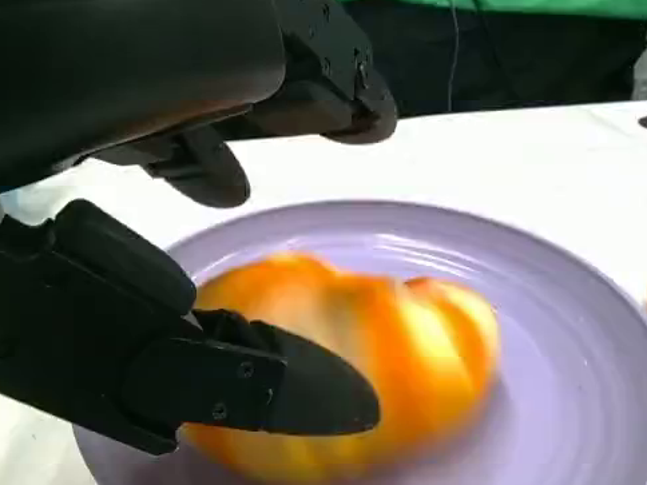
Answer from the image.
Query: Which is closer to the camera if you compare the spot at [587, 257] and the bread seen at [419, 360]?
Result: The bread seen at [419, 360]
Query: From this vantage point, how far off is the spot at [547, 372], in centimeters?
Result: 19.3 centimetres
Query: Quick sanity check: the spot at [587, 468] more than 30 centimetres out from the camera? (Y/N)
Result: N
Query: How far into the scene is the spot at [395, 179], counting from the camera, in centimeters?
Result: 36.9 centimetres
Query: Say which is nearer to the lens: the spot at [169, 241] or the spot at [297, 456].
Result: The spot at [297, 456]
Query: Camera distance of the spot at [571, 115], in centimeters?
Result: 48.5 centimetres
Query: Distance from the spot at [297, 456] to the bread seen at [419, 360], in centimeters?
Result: 4.2 centimetres
